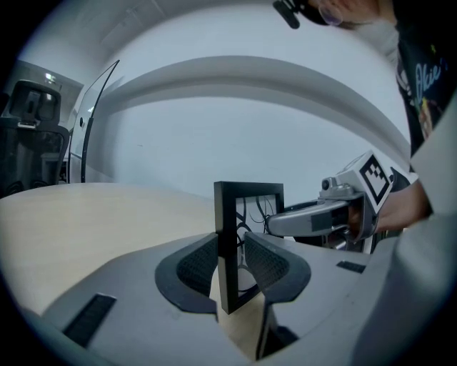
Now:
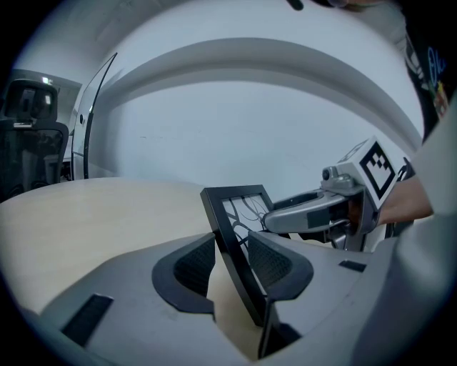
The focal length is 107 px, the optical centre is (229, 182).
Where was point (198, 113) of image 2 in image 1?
[191, 126]
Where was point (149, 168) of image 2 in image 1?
[144, 175]
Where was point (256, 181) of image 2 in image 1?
hidden
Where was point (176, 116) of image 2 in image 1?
[171, 128]
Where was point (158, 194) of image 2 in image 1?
[151, 202]
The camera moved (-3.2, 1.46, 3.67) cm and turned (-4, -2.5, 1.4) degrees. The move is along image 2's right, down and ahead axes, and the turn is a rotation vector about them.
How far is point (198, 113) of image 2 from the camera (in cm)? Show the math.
Same point in image 1: (191, 126)
Lens distortion: too large to triangulate
Estimated depth ≈ 48.5 cm
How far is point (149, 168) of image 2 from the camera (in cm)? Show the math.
Same point in image 1: (144, 175)
Lens distortion: too large to triangulate
Estimated depth ≈ 59.6 cm
